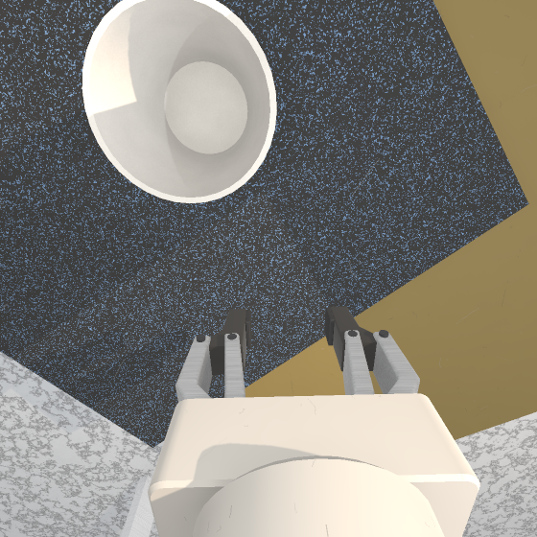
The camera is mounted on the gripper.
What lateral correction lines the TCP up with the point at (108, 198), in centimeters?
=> Left by 13.2 cm
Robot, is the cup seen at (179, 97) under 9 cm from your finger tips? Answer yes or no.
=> No
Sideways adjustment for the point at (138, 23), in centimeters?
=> Left by 6.9 cm
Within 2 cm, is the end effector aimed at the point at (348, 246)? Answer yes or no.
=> No
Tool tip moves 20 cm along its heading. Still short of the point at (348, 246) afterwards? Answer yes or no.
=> No
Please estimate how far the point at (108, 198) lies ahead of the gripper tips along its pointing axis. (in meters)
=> 0.083 m
